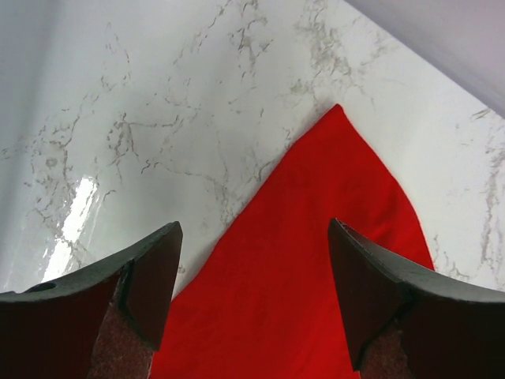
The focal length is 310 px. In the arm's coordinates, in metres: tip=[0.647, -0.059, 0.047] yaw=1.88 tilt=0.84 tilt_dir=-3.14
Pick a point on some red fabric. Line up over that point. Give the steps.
Red fabric: at (256, 316)
Where the gripper would land: (241, 221)
Error right in the picture ≈ 0.010 m
Error up in the picture ≈ -0.058 m
Picture right, in the arm's axes = (cos(yaw), sin(yaw)) = (cos(1.88), sin(1.88)) = (-0.304, 0.953)
Picture up, in the arm's axes = (-sin(yaw), cos(yaw)) = (-0.953, -0.304)
Move = error right * picture right + error up * picture up = 0.010 * (-0.304, 0.953) + (-0.058) * (-0.953, -0.304) = (0.052, 0.027) m
New position = tip + move = (0.647, -0.059) + (0.052, 0.027) = (0.699, -0.032) m
Length of the move = sqrt(0.052^2 + 0.027^2) = 0.059 m
Already lined up (within 0.02 m)? 0.059 >= 0.02, so no
